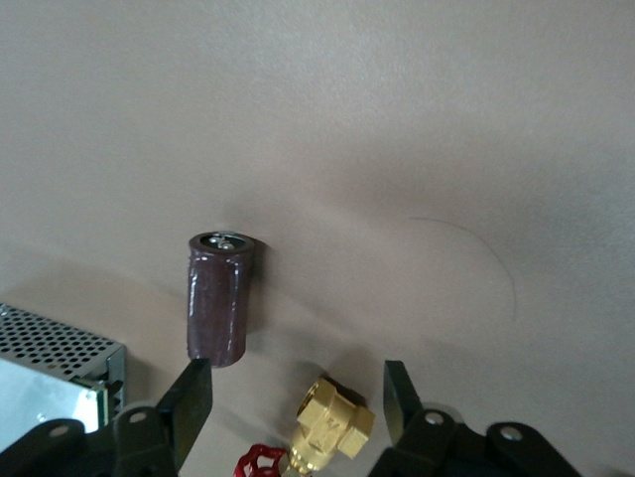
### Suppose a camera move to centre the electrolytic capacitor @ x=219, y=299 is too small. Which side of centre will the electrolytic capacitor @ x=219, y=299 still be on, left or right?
Left

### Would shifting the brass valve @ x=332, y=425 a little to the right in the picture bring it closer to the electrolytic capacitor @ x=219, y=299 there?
No

